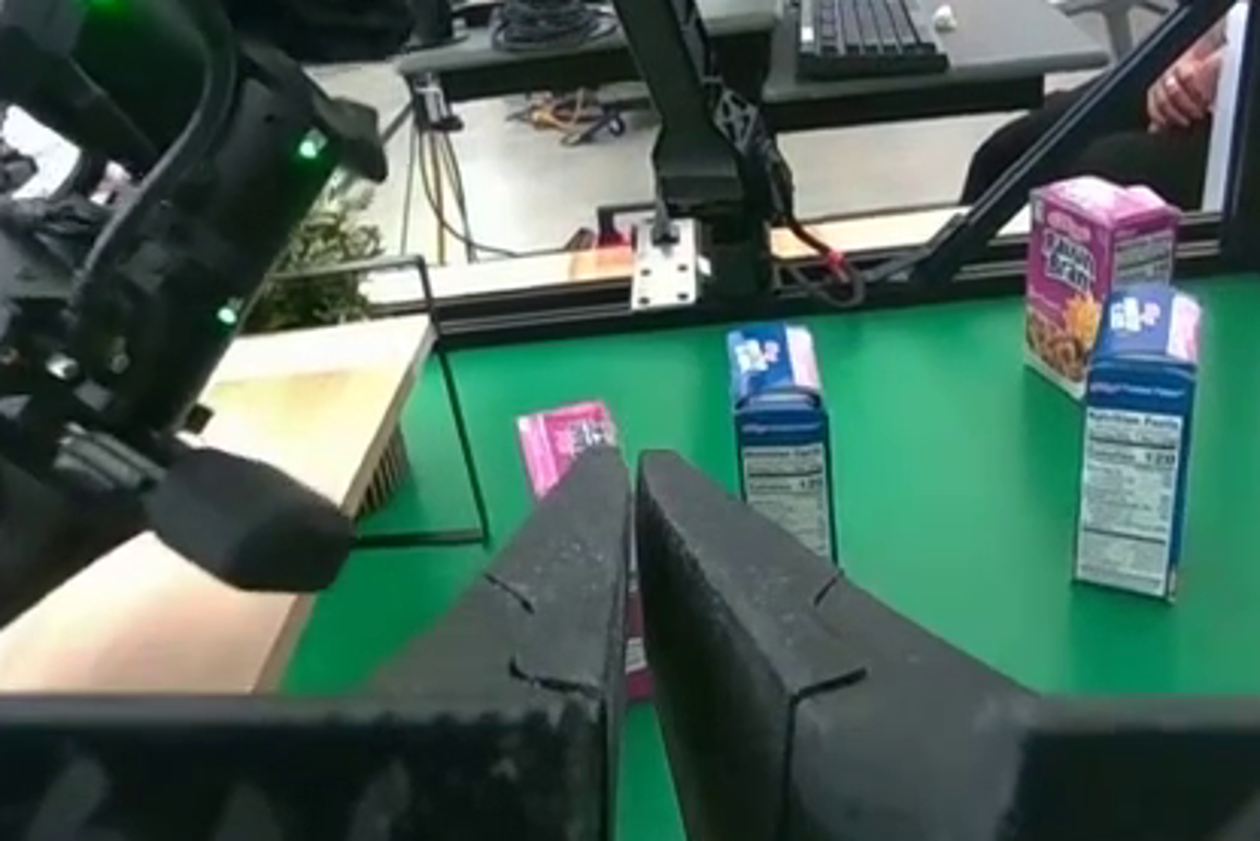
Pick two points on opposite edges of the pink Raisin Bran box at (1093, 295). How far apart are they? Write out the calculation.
True size ≈ 12.6 cm
Edge pixels: (1079, 396), (1109, 183)
Apparent size = √((1109 - 1079)² + (396 - 183)²) = 215 px
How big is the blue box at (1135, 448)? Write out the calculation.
True size ≈ 13.9 cm
Edge pixels: (1124, 588), (1149, 285)
Apparent size = √((1149 - 1124)² + (588 - 285)²) = 304 px
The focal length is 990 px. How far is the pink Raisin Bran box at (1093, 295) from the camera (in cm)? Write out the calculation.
Distance from the camera = focal length · true size / apparent size = 990 · 12.6 / 215 = 58.0 cm
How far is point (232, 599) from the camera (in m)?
0.335
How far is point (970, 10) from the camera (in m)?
1.228
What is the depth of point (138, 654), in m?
0.318
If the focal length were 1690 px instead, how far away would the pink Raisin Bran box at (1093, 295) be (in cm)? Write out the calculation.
Distance from the camera = focal length · true size / apparent size = 1690 · 12.6 / 215 = 99.0 cm
